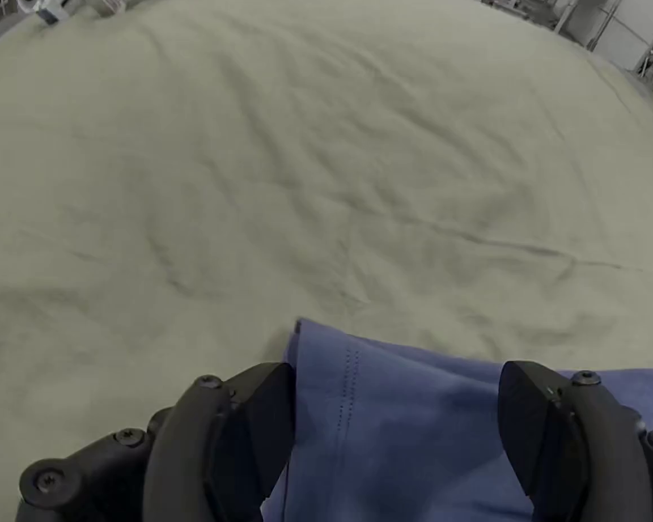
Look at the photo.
Point (649,247) is at a depth of 18.2 centimeters.
In the depth comparison of point (211,240) and point (468,393), the closer one is point (468,393).
Between point (453,161) and point (490,258), the one lying at greater depth is point (453,161).
The z-distance from the camera to point (369,107) is 22.7 centimeters.
Point (412,114) appears at a camera distance of 22.9 centimeters.
